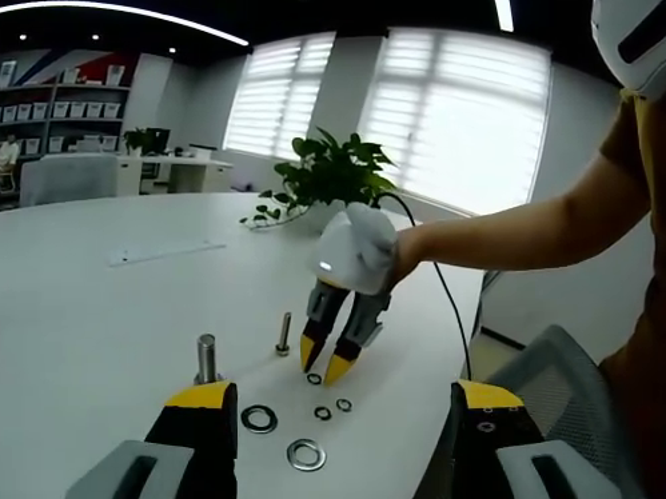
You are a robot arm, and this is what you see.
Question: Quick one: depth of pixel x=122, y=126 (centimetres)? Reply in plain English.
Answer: I'd estimate 334 centimetres.

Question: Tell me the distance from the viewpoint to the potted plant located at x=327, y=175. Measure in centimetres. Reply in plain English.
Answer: 95 centimetres, roughly.

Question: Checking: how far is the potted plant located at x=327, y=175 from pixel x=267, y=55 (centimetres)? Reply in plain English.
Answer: Close to 374 centimetres.

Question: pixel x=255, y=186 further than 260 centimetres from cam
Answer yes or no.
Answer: yes

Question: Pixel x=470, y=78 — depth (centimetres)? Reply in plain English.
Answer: About 202 centimetres.

